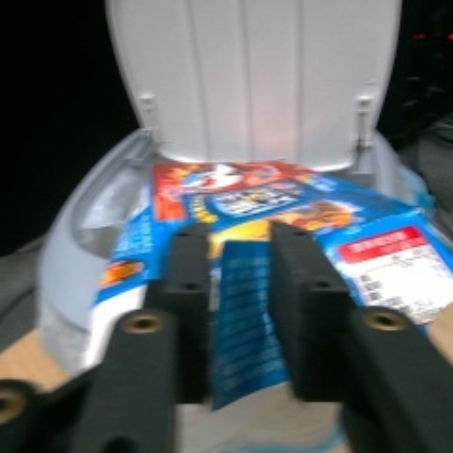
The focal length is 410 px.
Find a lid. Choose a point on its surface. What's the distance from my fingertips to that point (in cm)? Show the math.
Where the fingertips would meet: pixel (235, 257), depth ≈ 11.2 cm
Lid: pixel (255, 76), depth ≈ 25.5 cm
Ahead = object depth - fingertip depth = 25.5 - 11.2 = 14.3 cm
Right of the fingertips ≈ 2.4 cm
Down from the fingertips ≈ -10.3 cm
Distance = √(ahead² + right² + down²) = √(14.3² + 2.4² + (-10.3)²) = 17.8 cm
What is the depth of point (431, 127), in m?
1.795
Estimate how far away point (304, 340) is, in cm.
7.8
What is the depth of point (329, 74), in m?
0.238
